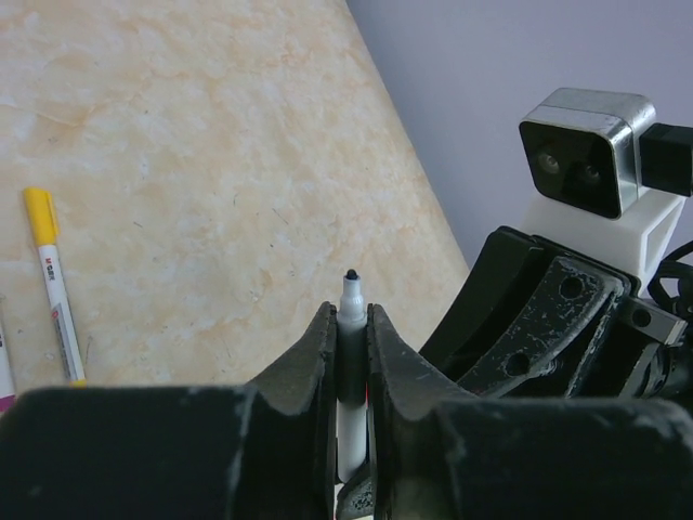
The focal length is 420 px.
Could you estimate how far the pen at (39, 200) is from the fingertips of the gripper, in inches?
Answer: 10.1 in from the fingertips.
